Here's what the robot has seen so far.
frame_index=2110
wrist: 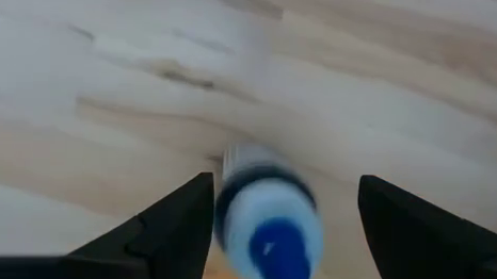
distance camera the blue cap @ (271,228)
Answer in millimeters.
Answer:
about 90 millimeters
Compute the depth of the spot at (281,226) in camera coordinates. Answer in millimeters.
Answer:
about 90 millimeters
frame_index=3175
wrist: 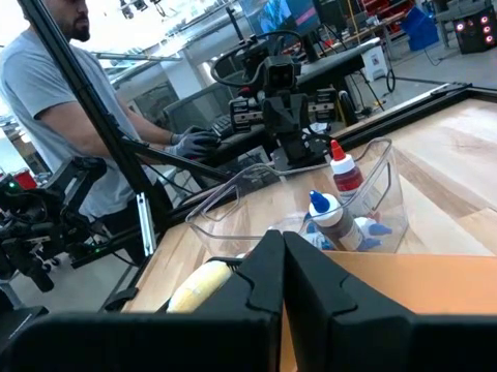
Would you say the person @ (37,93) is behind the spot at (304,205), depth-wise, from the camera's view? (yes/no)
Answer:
yes
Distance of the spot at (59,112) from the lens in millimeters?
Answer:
about 881 millimeters
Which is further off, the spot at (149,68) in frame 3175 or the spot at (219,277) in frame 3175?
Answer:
the spot at (149,68) in frame 3175
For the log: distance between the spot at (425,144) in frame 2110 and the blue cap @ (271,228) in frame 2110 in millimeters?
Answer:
about 146 millimeters
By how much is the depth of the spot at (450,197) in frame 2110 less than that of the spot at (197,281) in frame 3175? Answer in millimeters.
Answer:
137 millimeters
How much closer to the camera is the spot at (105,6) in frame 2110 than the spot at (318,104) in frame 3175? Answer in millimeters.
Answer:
406 millimeters
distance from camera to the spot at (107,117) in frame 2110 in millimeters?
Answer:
about 180 millimeters
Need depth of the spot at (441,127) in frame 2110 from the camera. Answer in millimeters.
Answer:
about 197 millimeters
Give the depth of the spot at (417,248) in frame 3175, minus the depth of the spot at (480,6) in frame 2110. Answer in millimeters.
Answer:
176 millimeters
